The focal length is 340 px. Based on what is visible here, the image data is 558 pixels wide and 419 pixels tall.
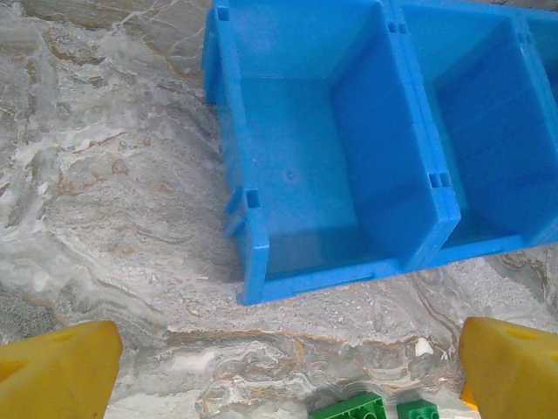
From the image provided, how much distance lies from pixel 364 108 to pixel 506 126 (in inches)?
6.19

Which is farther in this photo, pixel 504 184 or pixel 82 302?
pixel 504 184

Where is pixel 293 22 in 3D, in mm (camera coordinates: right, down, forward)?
(9, -162, 294)

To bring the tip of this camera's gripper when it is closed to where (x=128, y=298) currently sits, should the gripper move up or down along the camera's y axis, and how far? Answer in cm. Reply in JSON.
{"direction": "down", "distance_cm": 3.8}

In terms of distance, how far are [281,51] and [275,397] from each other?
31.7 centimetres

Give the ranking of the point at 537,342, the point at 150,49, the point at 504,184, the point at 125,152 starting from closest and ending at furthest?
1. the point at 537,342
2. the point at 125,152
3. the point at 150,49
4. the point at 504,184

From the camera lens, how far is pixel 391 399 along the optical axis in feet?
1.067

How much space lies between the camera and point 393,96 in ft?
0.937

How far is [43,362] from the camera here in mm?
68

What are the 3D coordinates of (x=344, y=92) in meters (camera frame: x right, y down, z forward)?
(0.064, -0.122, 0.355)

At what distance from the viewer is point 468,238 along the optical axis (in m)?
0.378

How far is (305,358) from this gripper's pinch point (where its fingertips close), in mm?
240

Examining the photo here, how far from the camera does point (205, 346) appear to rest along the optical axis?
0.946 ft

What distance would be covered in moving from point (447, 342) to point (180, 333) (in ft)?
0.893

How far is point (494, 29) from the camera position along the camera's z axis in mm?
349

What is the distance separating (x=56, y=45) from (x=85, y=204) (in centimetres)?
15.4

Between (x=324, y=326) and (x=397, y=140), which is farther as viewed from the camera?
(x=324, y=326)

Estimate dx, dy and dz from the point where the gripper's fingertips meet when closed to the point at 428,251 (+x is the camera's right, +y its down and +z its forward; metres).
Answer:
(0.119, 0.000, 0.189)

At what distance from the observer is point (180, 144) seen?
32.3 cm

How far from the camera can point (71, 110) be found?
30.1 cm

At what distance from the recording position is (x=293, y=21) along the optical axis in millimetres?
293

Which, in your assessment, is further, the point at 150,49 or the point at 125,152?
the point at 150,49

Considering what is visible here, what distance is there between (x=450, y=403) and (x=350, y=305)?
0.476 feet

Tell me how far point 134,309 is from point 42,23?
0.274 metres

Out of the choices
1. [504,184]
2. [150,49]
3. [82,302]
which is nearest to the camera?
[82,302]

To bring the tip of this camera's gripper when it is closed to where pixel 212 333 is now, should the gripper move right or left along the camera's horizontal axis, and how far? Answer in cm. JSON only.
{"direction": "left", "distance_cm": 6.2}

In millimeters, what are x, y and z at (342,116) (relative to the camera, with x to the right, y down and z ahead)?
(63, -100, 365)
